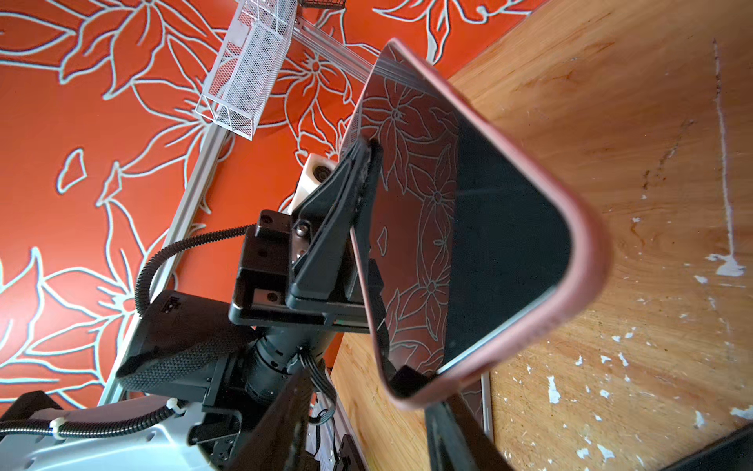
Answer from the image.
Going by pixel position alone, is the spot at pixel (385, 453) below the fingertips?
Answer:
yes
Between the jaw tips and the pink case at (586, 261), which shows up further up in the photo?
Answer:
the pink case at (586, 261)
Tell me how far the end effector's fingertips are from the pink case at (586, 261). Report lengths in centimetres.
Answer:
7.8
